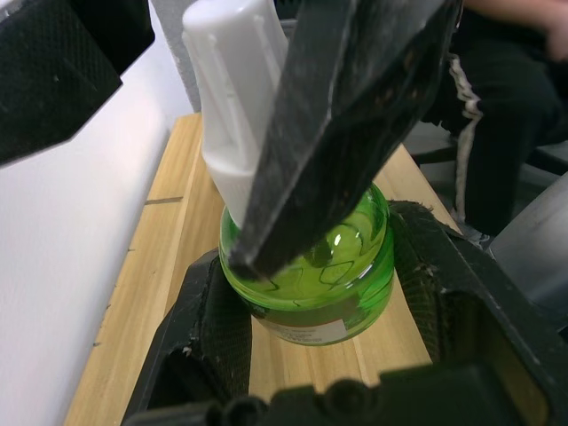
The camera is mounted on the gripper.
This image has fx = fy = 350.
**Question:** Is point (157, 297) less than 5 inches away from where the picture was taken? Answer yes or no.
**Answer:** No.

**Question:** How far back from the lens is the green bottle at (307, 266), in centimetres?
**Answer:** Approx. 7.4 centimetres.

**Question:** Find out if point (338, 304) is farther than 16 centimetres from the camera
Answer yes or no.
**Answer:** No.

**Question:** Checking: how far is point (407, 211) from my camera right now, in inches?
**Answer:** Approx. 3.3 inches.

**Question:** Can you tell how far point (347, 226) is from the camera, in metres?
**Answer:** Approx. 0.075 metres.

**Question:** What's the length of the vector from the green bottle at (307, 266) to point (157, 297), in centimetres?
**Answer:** Approx. 26.3 centimetres.

